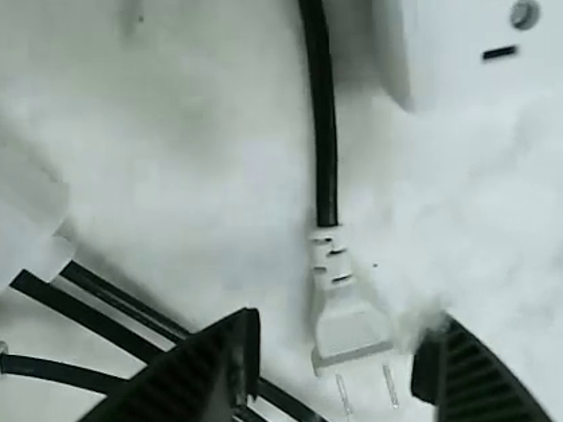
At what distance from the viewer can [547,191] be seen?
5.86 inches

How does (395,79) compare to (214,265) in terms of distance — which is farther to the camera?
(214,265)

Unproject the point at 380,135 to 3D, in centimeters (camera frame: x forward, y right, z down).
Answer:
(14.5, 2.4, -1.8)

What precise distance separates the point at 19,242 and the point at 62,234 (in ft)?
0.062

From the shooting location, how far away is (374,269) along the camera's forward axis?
15.8 centimetres

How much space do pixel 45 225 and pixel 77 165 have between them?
0.062ft

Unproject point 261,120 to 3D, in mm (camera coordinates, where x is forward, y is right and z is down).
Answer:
(145, -5, -21)

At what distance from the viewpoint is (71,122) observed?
14.7 cm

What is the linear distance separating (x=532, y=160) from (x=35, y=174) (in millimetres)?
118

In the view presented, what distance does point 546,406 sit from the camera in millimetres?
173

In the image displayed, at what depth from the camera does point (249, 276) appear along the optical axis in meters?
0.160

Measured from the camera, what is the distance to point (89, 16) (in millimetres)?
138

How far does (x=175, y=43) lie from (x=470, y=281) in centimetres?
9.5

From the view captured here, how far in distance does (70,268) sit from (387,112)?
0.087m

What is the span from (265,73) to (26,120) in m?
0.058

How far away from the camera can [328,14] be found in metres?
0.136

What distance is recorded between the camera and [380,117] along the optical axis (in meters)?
0.144

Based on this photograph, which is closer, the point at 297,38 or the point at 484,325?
the point at 297,38

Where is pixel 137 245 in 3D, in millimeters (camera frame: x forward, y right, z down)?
(158, -37, 9)

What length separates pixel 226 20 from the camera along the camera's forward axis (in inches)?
5.42
